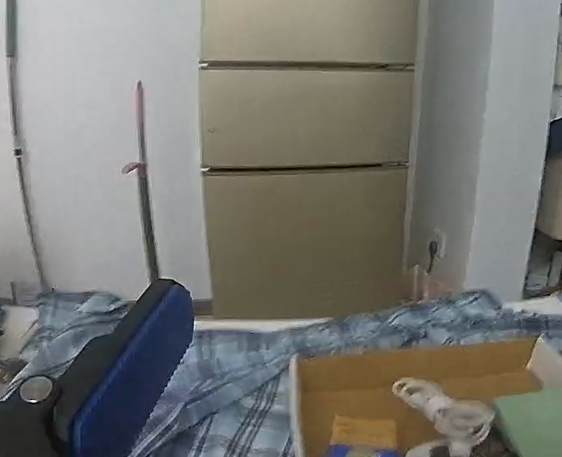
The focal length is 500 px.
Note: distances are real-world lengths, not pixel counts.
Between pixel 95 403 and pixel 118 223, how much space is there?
1.729 meters

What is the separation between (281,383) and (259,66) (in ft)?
2.694

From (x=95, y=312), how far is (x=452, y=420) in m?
0.345

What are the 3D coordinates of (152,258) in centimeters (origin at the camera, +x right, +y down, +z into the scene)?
(-38.0, 9.6, 144.3)

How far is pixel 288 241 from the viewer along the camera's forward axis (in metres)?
1.270

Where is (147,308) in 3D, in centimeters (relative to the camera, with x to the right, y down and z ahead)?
(-2.9, 1.7, 10.2)

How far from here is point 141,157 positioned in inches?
52.99

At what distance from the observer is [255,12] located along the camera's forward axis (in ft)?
3.446

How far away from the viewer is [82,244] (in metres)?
1.735

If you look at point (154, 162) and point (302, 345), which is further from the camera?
point (154, 162)

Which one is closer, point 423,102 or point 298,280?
point 298,280

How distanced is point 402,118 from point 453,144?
0.397 m

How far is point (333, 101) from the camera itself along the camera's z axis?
45.20 inches

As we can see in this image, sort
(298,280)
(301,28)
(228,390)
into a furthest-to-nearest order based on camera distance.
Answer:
(298,280) > (301,28) > (228,390)

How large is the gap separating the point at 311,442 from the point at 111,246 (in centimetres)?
151.0

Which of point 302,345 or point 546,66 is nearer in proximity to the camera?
point 302,345

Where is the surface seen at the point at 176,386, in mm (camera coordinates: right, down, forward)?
(-100, 145, 436)

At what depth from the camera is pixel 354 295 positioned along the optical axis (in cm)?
135.6

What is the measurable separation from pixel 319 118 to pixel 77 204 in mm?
987

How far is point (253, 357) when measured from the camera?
19.05 inches

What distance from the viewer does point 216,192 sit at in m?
1.202

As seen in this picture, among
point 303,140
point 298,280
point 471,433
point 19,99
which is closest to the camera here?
point 471,433

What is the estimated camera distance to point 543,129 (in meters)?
1.325
